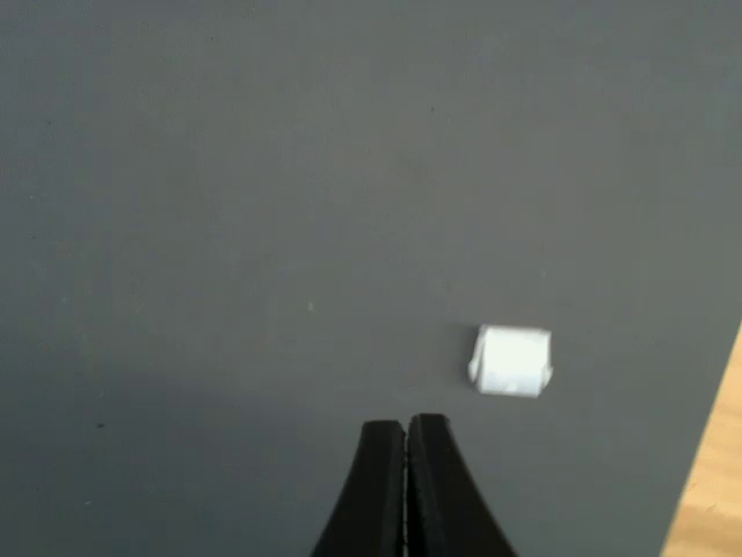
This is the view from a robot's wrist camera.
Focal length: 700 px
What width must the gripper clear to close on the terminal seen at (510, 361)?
1.2 in
